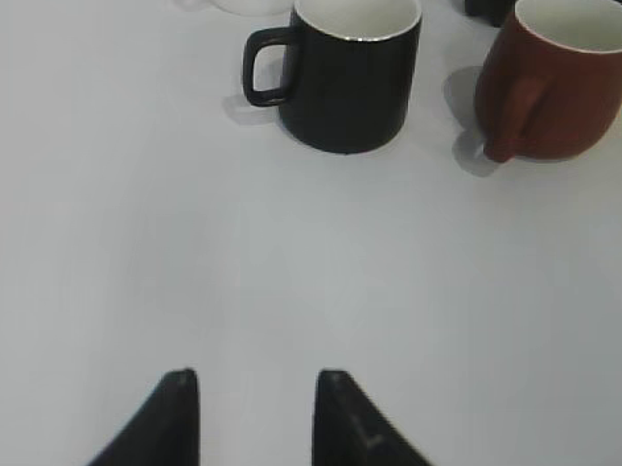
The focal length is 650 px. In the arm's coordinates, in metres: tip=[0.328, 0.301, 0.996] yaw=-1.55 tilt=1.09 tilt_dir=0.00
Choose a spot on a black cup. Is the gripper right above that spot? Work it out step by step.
Black cup: at (350, 40)
Spot straight below the gripper: below the image
Gap right in the image ~ 0.062 m
Gap up in the image ~ 0.284 m
Image right, in the arm's axes = (cos(yaw), sin(yaw)) = (cos(-1.55), sin(-1.55)) = (0.021, -1.000)
Image up, in the arm's axes = (-sin(yaw), cos(yaw)) = (1.000, 0.021)
Move = gap right * image right + gap up * image up = 0.062 * (0.021, -1.000) + 0.284 * (1.000, 0.021) = (0.285, -0.056) m
Goal = tip + move = (0.328, 0.301) + (0.285, -0.056) = (0.613, 0.245) m
Distance to move = sqrt(0.285**2 + (-0.056)**2) = 0.290 m
Lined up (within 0.02 m)? 0.290 >= 0.02, so no
